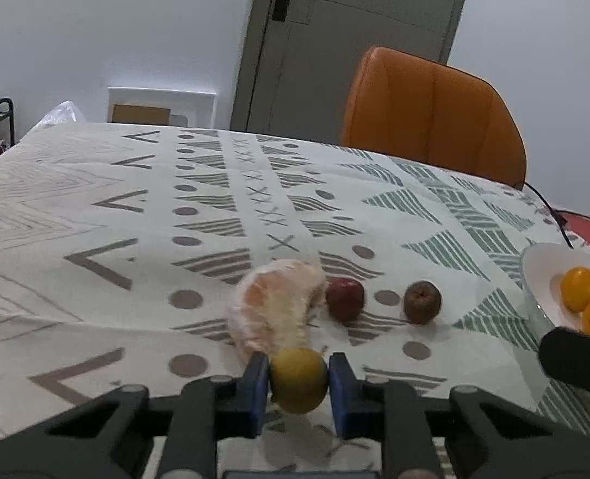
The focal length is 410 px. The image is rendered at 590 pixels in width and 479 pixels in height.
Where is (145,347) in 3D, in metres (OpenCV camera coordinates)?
(-0.072, 0.051, 0.180)

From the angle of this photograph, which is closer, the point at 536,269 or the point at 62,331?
the point at 62,331

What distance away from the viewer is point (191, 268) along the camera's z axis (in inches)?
9.15

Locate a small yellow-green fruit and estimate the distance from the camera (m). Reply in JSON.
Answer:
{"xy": [299, 379], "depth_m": 0.126}

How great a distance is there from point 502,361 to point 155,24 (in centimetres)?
166.0

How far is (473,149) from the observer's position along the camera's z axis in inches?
33.08

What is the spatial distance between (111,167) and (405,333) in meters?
0.290

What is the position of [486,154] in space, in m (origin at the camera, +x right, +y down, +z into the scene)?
(0.435, -0.200, 0.835)

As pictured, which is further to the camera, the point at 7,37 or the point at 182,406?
the point at 7,37

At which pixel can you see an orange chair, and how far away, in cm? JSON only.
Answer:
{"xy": [435, 121], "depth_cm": 82.2}

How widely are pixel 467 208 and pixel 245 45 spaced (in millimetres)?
1379

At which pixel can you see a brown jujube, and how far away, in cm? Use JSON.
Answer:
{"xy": [422, 302], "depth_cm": 23.3}

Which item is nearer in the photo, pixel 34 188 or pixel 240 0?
pixel 34 188

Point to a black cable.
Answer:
(560, 224)

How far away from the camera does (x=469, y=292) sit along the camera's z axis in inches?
10.89

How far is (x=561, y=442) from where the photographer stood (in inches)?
2.29

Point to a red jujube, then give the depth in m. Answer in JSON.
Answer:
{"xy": [344, 299], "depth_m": 0.221}

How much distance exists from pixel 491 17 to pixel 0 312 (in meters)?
1.773

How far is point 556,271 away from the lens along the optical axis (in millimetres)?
299

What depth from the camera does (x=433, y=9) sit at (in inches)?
59.76

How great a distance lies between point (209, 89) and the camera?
1.579 m

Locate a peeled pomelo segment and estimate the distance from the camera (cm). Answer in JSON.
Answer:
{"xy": [275, 309], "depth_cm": 20.1}

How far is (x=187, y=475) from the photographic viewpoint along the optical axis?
58 mm
